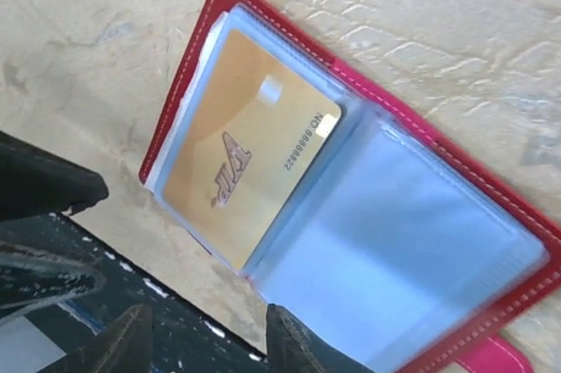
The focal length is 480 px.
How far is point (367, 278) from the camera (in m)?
0.176
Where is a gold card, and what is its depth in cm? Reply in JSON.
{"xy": [262, 122], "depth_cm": 18.2}
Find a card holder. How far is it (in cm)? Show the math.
Position in the image: (329, 195)
Edges: (177, 75), (496, 330)
Size in pixels = sqrt((496 - 177)^2 + (330 - 75)^2) = 408 px
Actual size ≈ 15.8 cm
Depth = focal length * actual size / size in pixels = 480 * 15.8 / 408 = 18.6 cm
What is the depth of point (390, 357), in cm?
18.2
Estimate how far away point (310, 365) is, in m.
0.094
